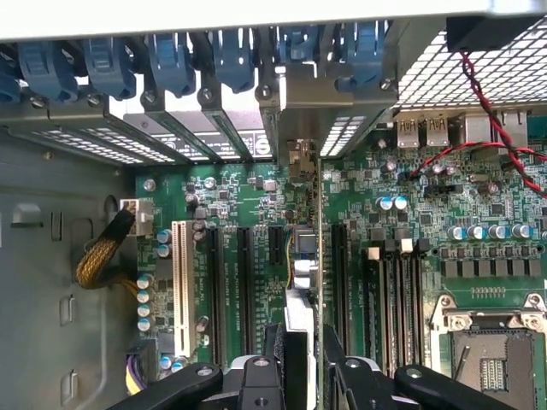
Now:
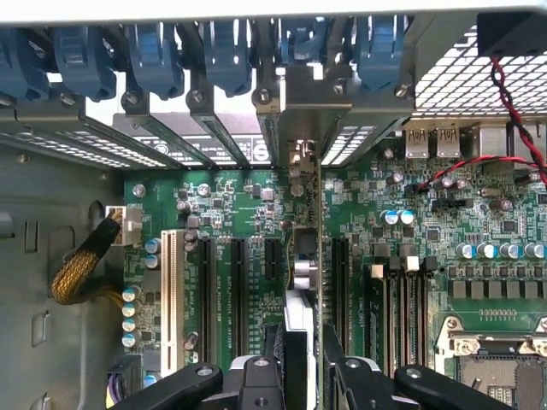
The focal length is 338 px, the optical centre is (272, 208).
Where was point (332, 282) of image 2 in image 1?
[332, 266]
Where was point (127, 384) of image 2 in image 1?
[145, 365]
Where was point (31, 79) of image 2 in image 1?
[64, 82]
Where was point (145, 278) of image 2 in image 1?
[157, 266]
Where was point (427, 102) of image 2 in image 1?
[414, 95]
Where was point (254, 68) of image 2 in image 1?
[256, 68]
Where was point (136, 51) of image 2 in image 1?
[154, 56]
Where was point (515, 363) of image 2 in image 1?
[505, 336]
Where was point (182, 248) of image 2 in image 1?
[191, 237]
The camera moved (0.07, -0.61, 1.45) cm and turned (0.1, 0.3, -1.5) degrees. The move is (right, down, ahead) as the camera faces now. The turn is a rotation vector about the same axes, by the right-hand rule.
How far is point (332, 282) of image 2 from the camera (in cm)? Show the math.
In image 1: (332, 266)
Lens distortion: small
Corrected for the turn = (332, 266) rotated by (-0.1, -0.3, 1.5) degrees = (329, 268)
Parallax in y = 268 − 282 = -14 px
Pixels from centre = 268 − 208 = 60 px
Depth = (focal length × move down − pixels from centre × move ahead) / parallax = (338 × (-0.61) − 60 × 1.45) / (-14) = (-206.18 − 87) / (-14) = -293.18 / (-14) = 20.9 cm
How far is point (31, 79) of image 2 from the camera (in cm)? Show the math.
In image 1: (64, 82)
Lens distortion: small
Corrected for the turn = (64, 82) rotated by (-0.1, -0.3, 1.5) degrees = (65, 77)
Parallax in x = 65 − 31 = 34 px
Pixels from centre = 65 − 272 = -207 px
Depth = (focal length × move right − pixels from centre × move ahead) / parallax = (338 × 0.07 − (-207) × 1.45) / 34 = (23.66 − (-300.15)) / 34 = 323.81 / 34 = 9.5 cm
